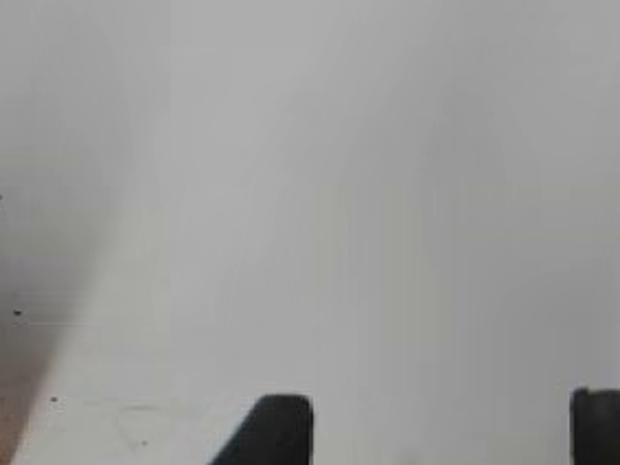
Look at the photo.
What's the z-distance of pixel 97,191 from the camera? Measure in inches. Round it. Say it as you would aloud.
Seventeen inches
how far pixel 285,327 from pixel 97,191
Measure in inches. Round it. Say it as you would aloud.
Three inches
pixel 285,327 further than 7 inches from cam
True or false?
True
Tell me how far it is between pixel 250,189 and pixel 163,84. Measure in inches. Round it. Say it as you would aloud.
Two inches
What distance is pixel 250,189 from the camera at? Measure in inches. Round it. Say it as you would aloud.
Seventeen inches
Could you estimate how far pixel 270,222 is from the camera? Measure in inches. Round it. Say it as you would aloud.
Sixteen inches
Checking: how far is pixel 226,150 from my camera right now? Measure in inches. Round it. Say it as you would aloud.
Seventeen inches
